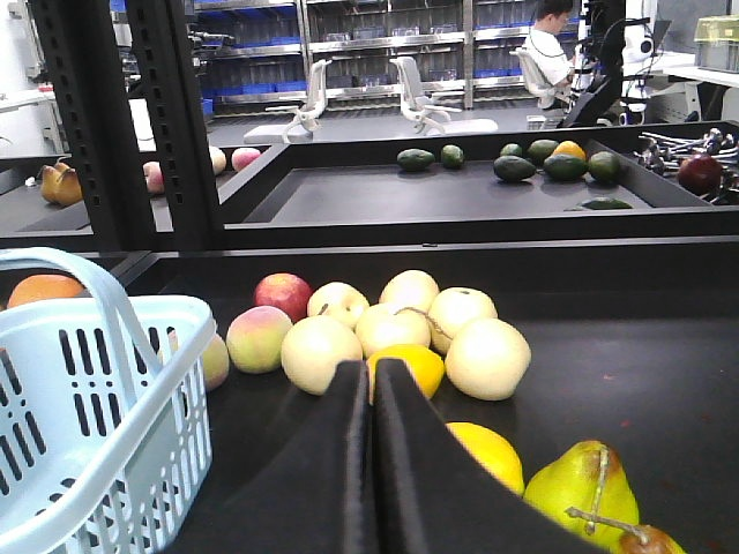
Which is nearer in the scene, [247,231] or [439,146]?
[247,231]

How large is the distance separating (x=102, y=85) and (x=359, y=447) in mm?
889

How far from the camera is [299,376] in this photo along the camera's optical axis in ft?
1.92

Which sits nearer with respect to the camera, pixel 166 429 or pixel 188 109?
pixel 166 429

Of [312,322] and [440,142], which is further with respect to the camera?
[440,142]

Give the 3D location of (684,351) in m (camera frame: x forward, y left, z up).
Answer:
(0.639, -0.354, -0.102)

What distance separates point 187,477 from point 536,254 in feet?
1.72

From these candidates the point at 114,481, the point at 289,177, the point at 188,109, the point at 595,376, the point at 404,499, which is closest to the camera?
the point at 404,499

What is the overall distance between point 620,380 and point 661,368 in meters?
0.05

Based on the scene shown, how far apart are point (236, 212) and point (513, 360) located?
2.434 ft

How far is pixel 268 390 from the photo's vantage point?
62.9 centimetres

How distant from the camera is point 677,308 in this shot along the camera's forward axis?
2.390 ft

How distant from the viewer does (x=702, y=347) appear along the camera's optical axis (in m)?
0.64

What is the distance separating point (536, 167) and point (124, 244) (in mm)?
995

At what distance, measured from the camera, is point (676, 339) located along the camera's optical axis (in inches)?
26.08

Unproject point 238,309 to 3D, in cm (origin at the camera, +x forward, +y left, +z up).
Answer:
(82.1, 18.3, -7.2)

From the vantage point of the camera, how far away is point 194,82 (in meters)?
0.84

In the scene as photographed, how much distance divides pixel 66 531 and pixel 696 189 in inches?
46.72

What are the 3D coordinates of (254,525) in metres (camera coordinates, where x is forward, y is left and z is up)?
(0.062, 0.012, -0.029)

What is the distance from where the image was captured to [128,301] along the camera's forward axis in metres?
0.35

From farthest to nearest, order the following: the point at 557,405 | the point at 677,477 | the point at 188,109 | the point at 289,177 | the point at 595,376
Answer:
1. the point at 289,177
2. the point at 188,109
3. the point at 595,376
4. the point at 557,405
5. the point at 677,477

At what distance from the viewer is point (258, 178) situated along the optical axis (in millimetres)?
1297

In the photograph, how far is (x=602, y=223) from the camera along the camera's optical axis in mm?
864
